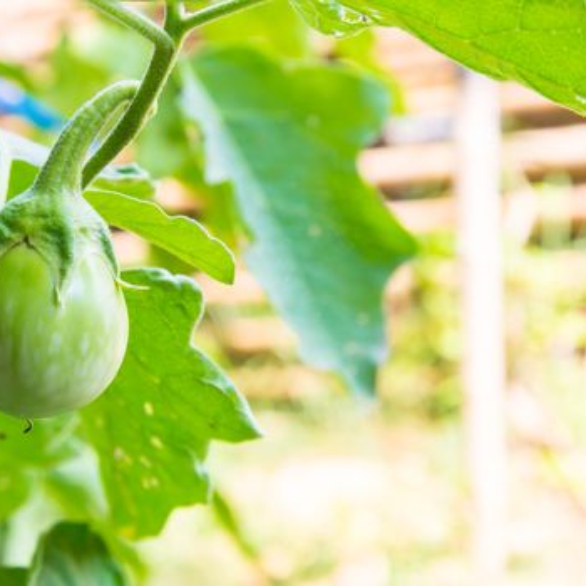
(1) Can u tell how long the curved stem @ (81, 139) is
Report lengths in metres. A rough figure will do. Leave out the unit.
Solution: 0.03
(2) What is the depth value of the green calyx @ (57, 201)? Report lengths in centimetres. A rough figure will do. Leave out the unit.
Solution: 44
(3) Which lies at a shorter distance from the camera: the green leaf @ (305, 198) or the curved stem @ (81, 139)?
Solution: curved stem
